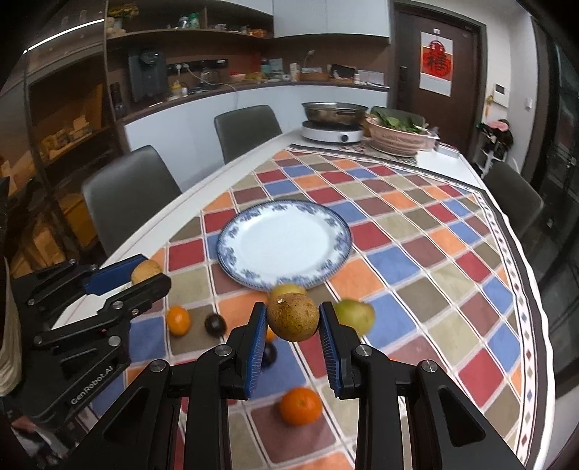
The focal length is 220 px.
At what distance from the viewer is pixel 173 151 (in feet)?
3.026

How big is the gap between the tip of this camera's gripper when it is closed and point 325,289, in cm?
17.3

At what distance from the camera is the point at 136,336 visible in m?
0.236

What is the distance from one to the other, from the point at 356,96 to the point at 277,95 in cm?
66.6

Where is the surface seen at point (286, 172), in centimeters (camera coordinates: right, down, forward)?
(-1.9, -20.6, 57.6)

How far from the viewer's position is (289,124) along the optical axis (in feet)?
5.919

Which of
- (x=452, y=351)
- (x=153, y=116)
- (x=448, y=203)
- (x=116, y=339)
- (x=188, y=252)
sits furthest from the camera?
(x=153, y=116)

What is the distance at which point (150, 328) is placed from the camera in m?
0.248

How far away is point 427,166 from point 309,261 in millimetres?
625

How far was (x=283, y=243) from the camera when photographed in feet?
1.192

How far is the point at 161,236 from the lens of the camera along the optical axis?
1.295 feet

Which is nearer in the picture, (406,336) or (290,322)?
(290,322)

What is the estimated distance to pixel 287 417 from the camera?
0.525 ft

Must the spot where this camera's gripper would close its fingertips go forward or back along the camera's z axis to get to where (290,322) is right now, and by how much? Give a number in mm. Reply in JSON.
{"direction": "back", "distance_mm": 28}

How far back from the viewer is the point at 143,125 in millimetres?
713

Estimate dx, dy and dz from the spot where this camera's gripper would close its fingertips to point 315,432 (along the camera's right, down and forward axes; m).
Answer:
(0.021, 0.143, 0.033)

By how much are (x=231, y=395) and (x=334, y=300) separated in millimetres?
234

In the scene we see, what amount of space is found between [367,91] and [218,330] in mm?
1996

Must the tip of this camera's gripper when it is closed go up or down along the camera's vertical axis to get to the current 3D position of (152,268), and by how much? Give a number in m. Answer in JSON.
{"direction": "up", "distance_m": 0.022}

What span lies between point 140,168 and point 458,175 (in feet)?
3.952

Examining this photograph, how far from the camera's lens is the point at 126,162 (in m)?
0.638

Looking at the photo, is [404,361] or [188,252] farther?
[188,252]

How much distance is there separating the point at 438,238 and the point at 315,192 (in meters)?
0.284

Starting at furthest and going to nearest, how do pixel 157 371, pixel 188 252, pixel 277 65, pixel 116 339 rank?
pixel 277 65, pixel 188 252, pixel 116 339, pixel 157 371

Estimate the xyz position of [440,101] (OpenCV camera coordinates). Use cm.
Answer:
(146.3, -147.2, 147.9)

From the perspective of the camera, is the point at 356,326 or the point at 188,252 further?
the point at 188,252

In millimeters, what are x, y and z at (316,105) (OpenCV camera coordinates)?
(89, -560, 736)
